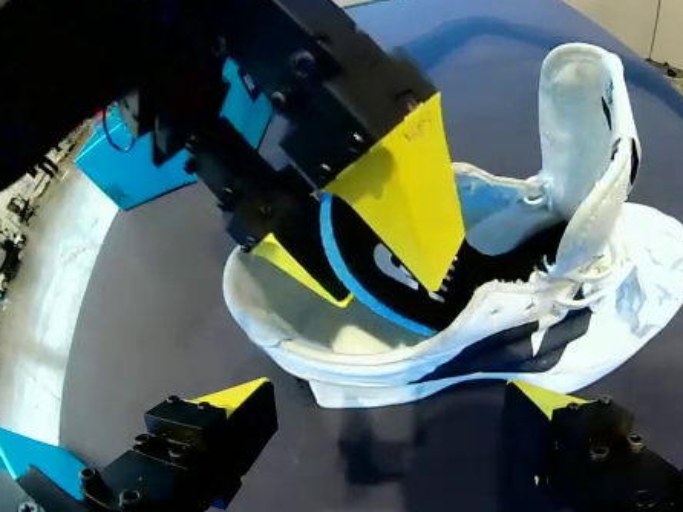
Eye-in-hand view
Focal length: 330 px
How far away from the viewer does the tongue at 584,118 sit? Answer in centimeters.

I'd estimate 8.3 centimeters.

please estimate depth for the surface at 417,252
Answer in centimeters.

About 8.1 centimeters from the camera.

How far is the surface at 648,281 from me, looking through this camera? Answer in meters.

0.106 meters.

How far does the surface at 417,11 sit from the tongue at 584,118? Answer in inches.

About 28.2 inches.

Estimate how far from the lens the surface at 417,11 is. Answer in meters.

0.576 meters from the camera.

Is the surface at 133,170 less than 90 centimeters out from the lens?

yes

